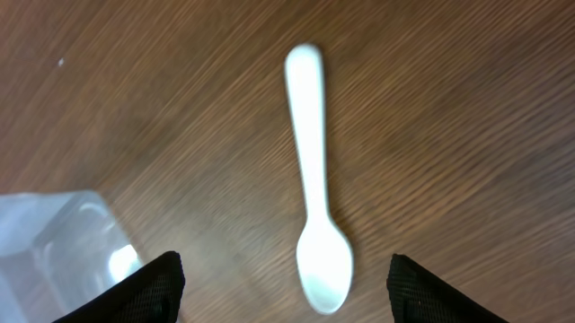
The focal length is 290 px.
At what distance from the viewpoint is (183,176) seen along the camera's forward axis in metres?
0.21

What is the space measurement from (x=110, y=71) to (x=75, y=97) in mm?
46

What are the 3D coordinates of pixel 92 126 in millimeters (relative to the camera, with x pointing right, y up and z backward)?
(-161, 29, -242)

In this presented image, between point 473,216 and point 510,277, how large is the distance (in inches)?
1.40

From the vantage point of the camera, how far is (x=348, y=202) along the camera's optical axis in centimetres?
17.7

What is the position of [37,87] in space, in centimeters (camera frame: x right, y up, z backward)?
(-22.5, 6.7, -26.3)

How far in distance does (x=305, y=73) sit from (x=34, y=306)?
33.1 cm

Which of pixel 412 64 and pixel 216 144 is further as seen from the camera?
pixel 216 144

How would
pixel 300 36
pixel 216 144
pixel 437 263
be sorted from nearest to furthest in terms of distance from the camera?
pixel 437 263 → pixel 300 36 → pixel 216 144

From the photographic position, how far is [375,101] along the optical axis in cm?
16.9

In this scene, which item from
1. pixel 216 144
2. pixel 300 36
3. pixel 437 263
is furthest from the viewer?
pixel 216 144

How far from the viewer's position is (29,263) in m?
0.27

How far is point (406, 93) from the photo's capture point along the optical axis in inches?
6.45

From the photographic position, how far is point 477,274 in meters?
0.16

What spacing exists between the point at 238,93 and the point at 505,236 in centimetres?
17.6

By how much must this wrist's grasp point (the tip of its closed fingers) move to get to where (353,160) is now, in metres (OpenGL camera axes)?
(0.041, 0.035, -0.080)

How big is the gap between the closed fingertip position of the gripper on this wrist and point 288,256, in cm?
10.0

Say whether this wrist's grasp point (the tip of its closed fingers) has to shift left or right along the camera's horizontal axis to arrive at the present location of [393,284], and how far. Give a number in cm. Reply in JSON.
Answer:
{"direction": "right", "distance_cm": 3.4}

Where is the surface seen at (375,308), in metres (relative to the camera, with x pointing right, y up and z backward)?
(0.054, -0.089, -0.174)

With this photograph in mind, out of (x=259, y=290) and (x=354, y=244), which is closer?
(x=354, y=244)

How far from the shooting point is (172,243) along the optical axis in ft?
0.72

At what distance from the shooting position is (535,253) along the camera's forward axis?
14.7 centimetres

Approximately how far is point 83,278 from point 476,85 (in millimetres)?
327

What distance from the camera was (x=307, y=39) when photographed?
181 millimetres

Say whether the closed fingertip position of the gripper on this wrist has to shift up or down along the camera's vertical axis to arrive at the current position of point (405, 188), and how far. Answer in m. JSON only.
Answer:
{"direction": "up", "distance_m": 0.019}

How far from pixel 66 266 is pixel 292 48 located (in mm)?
270

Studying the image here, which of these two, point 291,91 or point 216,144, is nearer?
point 291,91
